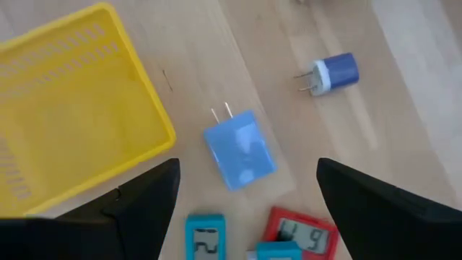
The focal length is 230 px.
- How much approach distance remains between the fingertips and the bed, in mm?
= Bed not visible
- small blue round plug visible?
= Yes
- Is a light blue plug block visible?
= Yes
